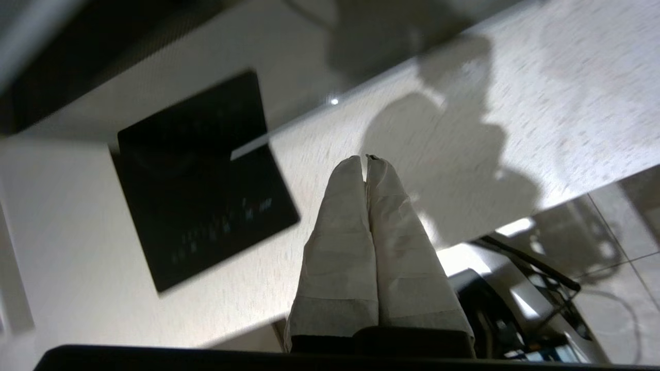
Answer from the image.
pixel [230, 285] depth value	47 cm
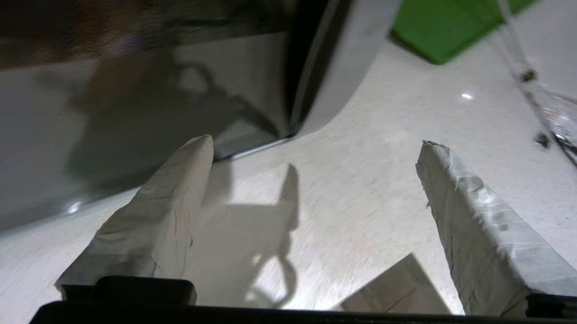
pixel [275, 182] depth value	33 cm
